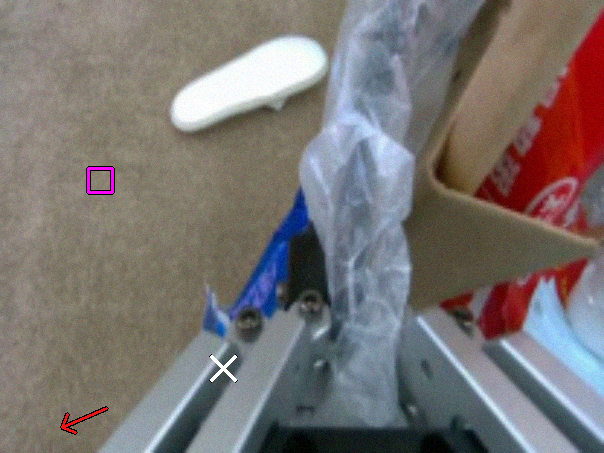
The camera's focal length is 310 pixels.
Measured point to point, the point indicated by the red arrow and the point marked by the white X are 35.9 cm apart.
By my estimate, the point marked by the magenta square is 41.0 cm from the camera.
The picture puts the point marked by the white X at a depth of 8.1 cm.
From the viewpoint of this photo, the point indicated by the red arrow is 32.2 cm away.
